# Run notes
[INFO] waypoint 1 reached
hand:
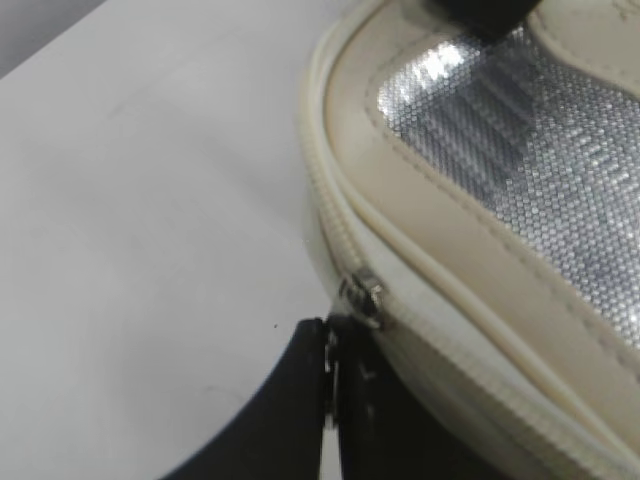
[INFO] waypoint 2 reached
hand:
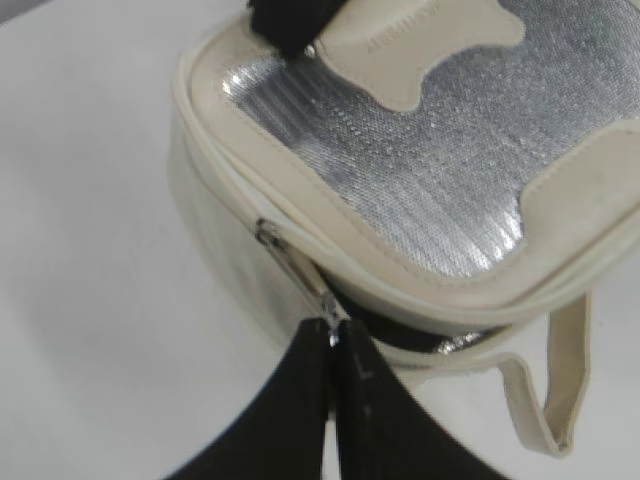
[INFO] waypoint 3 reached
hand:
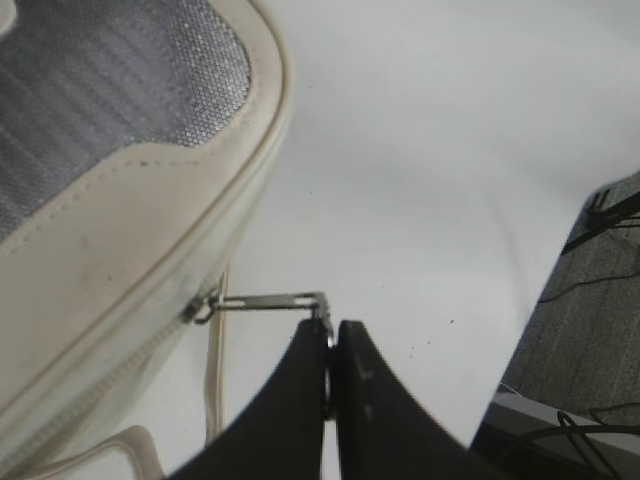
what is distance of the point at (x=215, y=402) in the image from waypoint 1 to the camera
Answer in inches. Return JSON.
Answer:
{"value_in": 9}
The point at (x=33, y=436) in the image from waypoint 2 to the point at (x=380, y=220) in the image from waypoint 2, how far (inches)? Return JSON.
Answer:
{"value_in": 9}
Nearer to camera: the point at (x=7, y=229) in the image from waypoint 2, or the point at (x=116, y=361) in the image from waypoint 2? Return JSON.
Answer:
{"value": "point at (x=116, y=361) in the image from waypoint 2"}
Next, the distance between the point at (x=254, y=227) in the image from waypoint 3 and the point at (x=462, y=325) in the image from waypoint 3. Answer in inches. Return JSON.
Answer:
{"value_in": 5}
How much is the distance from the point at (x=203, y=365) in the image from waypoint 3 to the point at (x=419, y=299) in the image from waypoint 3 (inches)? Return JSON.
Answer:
{"value_in": 5}
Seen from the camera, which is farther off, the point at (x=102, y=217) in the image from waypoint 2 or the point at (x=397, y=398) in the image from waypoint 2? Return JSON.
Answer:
{"value": "point at (x=102, y=217) in the image from waypoint 2"}
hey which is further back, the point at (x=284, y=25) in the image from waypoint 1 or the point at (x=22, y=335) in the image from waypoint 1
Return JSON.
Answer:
{"value": "point at (x=284, y=25) in the image from waypoint 1"}
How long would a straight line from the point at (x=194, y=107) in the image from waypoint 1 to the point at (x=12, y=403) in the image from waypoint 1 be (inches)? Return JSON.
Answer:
{"value_in": 7}
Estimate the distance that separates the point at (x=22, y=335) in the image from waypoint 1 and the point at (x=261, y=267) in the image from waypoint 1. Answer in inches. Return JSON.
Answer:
{"value_in": 5}
